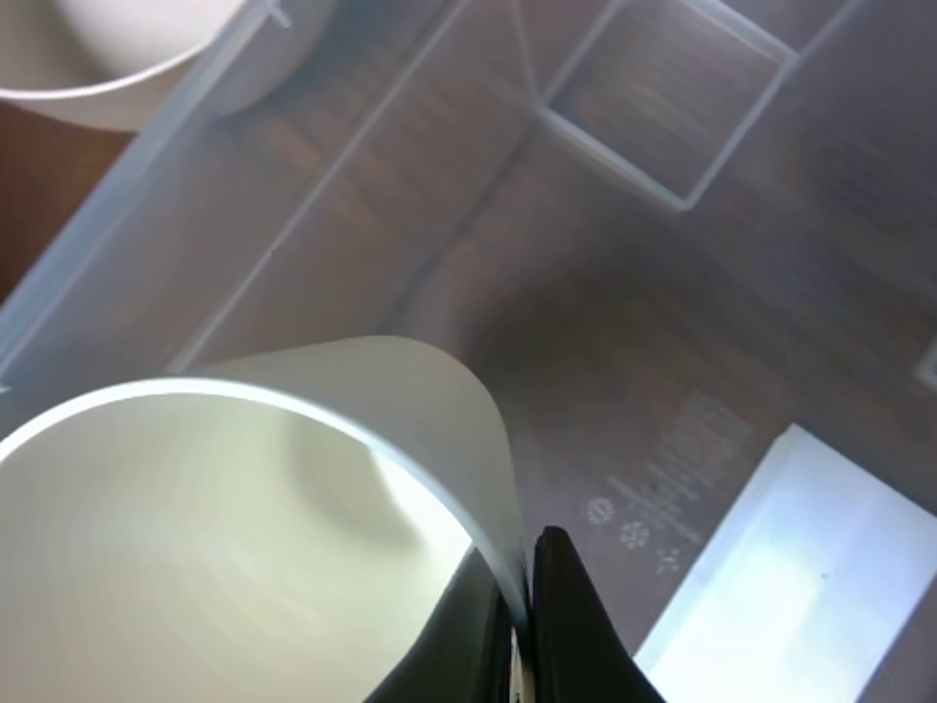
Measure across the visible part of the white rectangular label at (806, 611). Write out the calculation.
Physical size ≈ 7.2 cm
Endpoints: (707, 546), (882, 661)
Apparent size = √((882 - 707)² + (661 - 546)²) = 209 px
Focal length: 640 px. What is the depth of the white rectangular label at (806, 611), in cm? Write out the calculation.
Depth = focal length × physical size / apparent size = 640 × 7.2 / 209 = 22.0 cm
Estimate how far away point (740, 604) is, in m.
0.224
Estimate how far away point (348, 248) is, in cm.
24.3
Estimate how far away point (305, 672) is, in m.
0.126
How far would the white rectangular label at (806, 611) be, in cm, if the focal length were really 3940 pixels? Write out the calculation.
Depth = focal length × physical size / apparent size = 3940 × 7.2 / 209 = 135.7 cm
